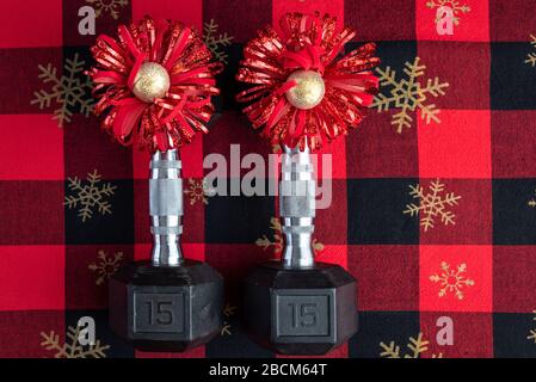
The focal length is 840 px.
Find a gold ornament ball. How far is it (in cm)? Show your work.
Location: (151, 81)
Edges: (142, 100), (159, 63)
Apparent size = √((159 - 142)² + (100 - 63)²) = 41 px
Real size ≈ 3.7 cm
Distance = focal length × real size / apparent size = 840 × 3.7 / 41 = 75.8 cm
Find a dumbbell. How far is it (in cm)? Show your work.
Location: (300, 279)
Edges: (295, 148), (302, 353)
Apparent size = √((302 - 295)² + (353 - 148)²) = 205 px
Real size ≈ 19.2 cm
Distance = focal length × real size / apparent size = 840 × 19.2 / 205 = 78.7 cm
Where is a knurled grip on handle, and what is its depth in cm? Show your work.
Location: (297, 207)
Edges: (296, 147), (299, 267)
Apparent size = √((299 - 296)² + (267 - 147)²) = 120 px
Real size ≈ 11.4 cm
Distance = focal length × real size / apparent size = 840 × 11.4 / 120 = 79.8 cm
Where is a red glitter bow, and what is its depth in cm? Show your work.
Location: (307, 56)
Edges: (236, 96), (371, 73)
Apparent size = √((371 - 236)² + (96 - 73)²) = 137 px
Real size ≈ 12.5 cm
Distance = focal length × real size / apparent size = 840 × 12.5 / 137 = 76.6 cm
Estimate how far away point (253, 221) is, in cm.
85.3
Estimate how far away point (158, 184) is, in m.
0.79
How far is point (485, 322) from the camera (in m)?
0.85
